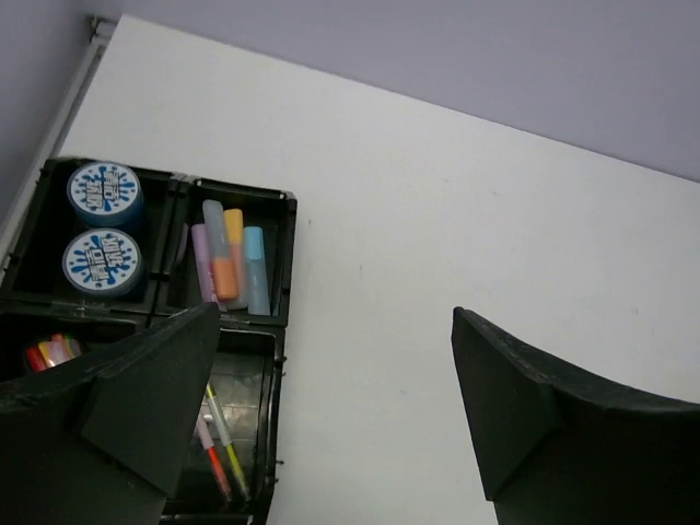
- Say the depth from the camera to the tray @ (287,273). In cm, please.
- approx. 42.5 cm
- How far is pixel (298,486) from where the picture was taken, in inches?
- approx. 16.7 in
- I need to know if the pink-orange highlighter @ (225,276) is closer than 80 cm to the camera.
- yep
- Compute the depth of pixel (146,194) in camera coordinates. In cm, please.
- approx. 47.5 cm
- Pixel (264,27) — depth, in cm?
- approx. 59.0 cm
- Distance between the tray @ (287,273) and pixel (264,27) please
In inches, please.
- approx. 14.9 in
